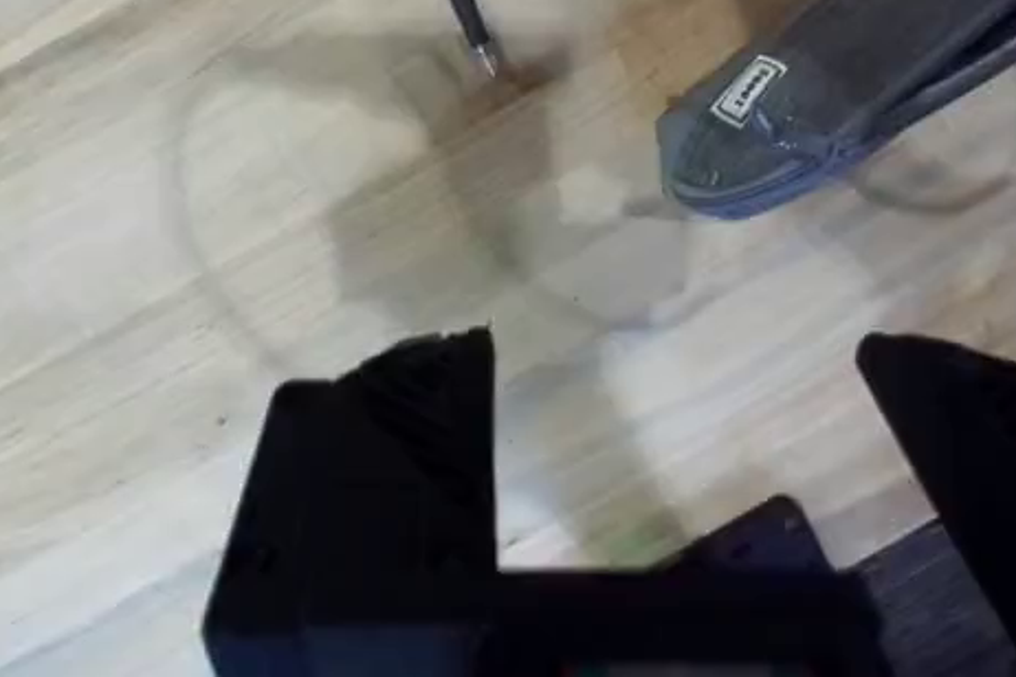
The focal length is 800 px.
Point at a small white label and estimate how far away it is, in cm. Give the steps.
Position in the image: (740, 97)
Endpoints: (725, 120), (770, 60)
Apparent size = √((770 − 725)² + (120 − 60)²) = 75 px
Real size ≈ 3.8 cm
Depth = focal length × real size / apparent size = 800 × 3.8 / 75 = 40.5 cm
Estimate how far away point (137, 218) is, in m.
0.423
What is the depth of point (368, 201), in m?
0.435
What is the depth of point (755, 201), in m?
0.397
